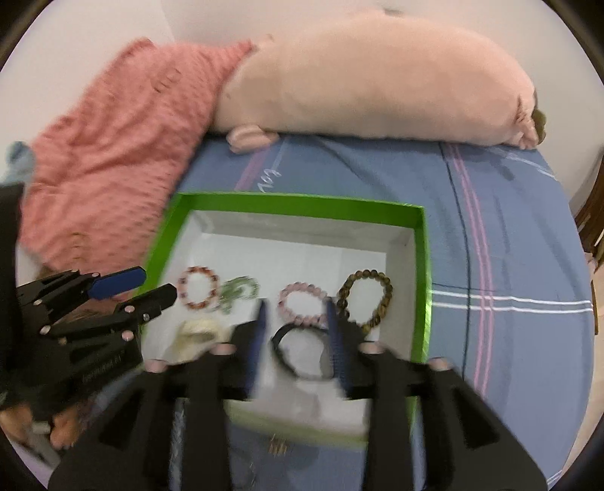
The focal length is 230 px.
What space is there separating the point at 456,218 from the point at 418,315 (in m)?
0.175

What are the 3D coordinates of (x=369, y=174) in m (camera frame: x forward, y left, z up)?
(0.315, -0.103, 0.104)

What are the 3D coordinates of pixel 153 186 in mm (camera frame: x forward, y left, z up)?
(319, 238, 99)

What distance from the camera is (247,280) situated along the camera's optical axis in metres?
0.268

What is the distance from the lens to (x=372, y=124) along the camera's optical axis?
311 mm

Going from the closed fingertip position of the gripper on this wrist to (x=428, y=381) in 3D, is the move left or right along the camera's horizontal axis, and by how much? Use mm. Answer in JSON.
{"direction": "right", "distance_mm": 42}

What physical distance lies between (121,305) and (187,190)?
295mm

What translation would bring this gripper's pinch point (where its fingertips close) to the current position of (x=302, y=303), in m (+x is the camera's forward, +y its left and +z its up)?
(0.116, -0.003, -0.024)

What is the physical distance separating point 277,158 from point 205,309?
0.850 ft

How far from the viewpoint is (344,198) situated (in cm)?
21.1

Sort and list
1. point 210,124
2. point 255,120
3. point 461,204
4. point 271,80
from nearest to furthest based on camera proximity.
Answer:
point 461,204 < point 271,80 < point 255,120 < point 210,124

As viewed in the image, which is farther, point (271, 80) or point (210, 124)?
point (210, 124)

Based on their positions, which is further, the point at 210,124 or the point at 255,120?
the point at 210,124

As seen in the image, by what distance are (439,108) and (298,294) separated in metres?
0.329

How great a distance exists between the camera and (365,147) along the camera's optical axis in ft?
1.135

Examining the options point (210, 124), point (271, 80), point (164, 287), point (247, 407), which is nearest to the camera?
point (164, 287)

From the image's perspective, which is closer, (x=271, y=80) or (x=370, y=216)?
(x=370, y=216)

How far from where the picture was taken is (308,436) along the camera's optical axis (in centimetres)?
12.7

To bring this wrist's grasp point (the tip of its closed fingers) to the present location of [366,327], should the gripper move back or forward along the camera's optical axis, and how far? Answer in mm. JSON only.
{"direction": "forward", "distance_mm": 85}

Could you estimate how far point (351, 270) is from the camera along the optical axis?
253 millimetres

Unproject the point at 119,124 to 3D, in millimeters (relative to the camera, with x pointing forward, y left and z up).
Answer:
(268, 307, 209)

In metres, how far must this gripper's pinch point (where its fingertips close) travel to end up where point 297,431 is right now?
0.104

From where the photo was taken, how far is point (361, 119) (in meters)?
0.307

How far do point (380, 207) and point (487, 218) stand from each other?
196 millimetres

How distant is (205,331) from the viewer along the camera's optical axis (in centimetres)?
21.0

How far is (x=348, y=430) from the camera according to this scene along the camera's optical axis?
0.560 feet

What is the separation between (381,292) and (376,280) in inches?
0.58
